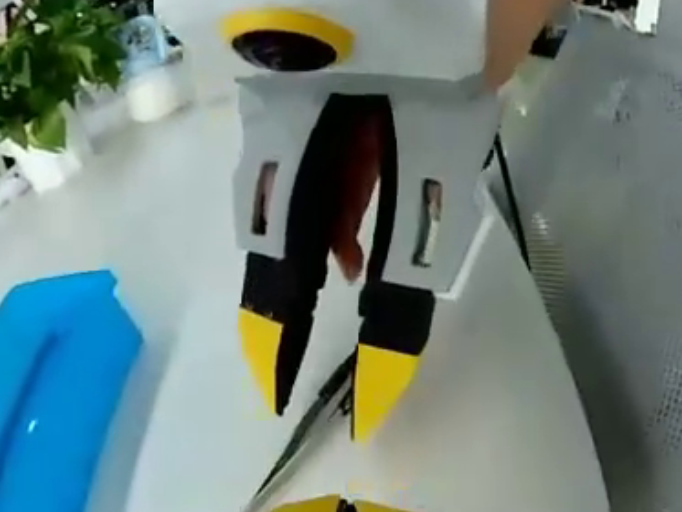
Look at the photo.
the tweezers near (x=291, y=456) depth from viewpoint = 16 cm
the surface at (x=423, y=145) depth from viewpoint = 11 cm
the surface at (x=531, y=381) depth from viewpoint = 16 cm
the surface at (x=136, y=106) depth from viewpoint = 61 cm
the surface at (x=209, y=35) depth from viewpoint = 7 cm
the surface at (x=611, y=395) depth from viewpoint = 16 cm
